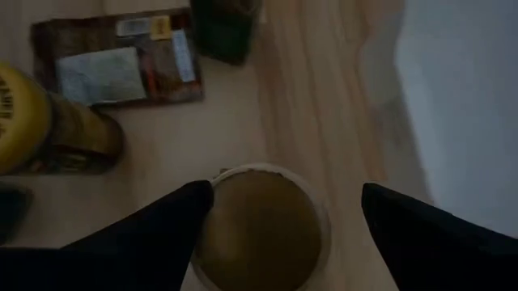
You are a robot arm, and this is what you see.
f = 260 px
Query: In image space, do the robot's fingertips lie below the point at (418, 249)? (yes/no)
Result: no
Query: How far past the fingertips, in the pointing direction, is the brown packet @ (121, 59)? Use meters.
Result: 0.111
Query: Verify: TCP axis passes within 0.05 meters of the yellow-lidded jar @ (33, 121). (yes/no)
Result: no
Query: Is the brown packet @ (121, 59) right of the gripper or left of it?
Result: left
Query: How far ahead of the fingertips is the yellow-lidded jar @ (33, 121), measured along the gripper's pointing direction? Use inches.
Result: 0.3
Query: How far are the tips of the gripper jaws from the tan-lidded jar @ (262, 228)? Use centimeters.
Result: 1.8
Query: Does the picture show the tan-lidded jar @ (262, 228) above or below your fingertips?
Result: below
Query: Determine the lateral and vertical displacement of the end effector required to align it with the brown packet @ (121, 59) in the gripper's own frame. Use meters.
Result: left 0.116; up 0.048
